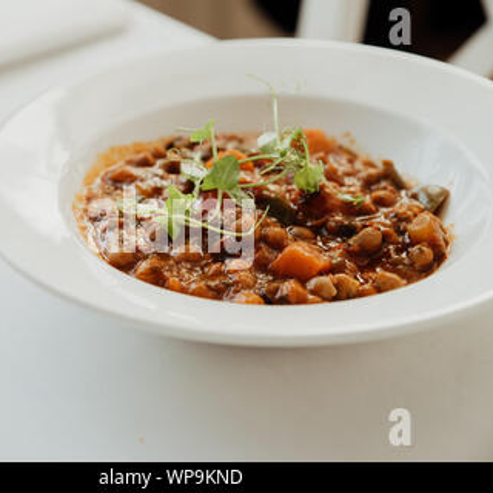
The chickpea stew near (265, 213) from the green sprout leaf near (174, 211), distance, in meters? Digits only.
0.03
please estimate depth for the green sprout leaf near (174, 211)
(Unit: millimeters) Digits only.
416
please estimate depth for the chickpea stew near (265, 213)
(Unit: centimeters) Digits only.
41
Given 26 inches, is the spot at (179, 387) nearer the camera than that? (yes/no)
yes
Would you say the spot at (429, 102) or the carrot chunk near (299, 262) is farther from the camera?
spot at (429, 102)
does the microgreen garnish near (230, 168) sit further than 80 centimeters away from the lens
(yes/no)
no
